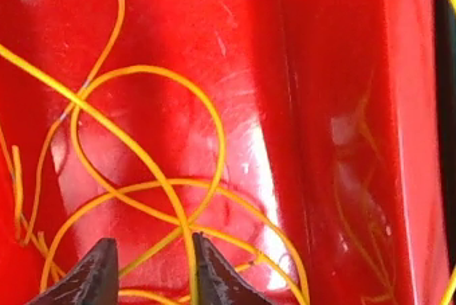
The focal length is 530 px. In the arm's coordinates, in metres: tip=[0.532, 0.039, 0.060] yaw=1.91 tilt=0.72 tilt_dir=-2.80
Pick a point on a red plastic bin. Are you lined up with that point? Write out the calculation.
Red plastic bin: pixel (294, 11)
Going straight down, the gripper lands at: (156, 221)
Gap right in the image ~ 0.041 m
Gap up in the image ~ 0.067 m
Image right, in the arm's axes = (cos(yaw), sin(yaw)) = (cos(1.91), sin(1.91)) = (-0.333, 0.943)
Image up, in the arm's axes = (-sin(yaw), cos(yaw)) = (-0.943, -0.333)
Move = gap right * image right + gap up * image up = 0.041 * (-0.333, 0.943) + 0.067 * (-0.943, -0.333) = (-0.077, 0.016) m
Target = tip + move = (0.532, 0.039) + (-0.077, 0.016) = (0.455, 0.055) m
Length of the move = sqrt((-0.077)**2 + 0.016**2) = 0.079 m
Lined up (within 0.02 m)? 0.079 >= 0.02, so no
